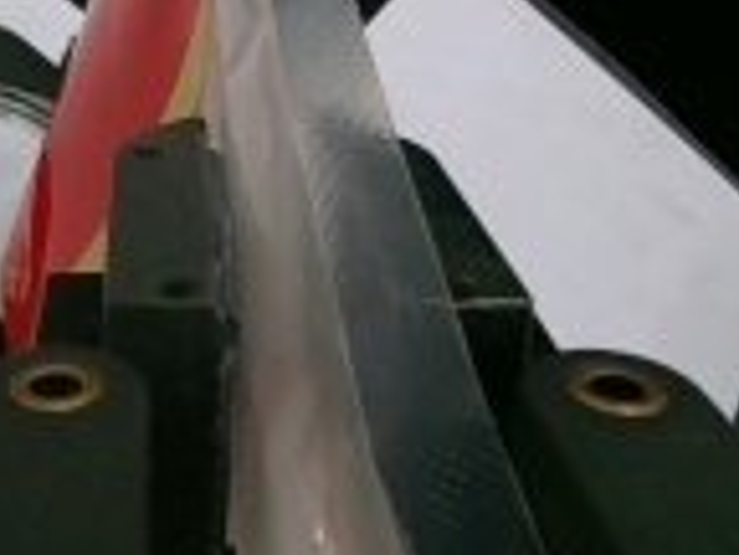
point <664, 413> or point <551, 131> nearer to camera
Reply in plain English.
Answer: Between point <664, 413> and point <551, 131>, the one closer to the camera is point <664, 413>.
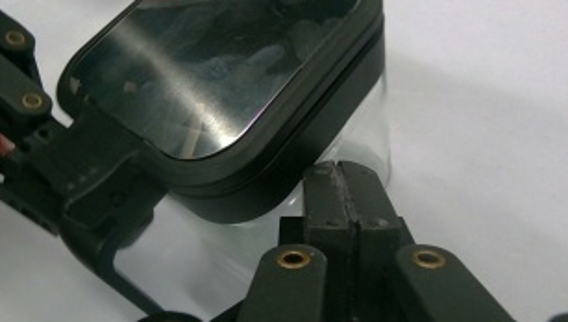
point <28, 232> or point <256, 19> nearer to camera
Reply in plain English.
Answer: Between point <28, 232> and point <256, 19>, the one closer to the camera is point <256, 19>.
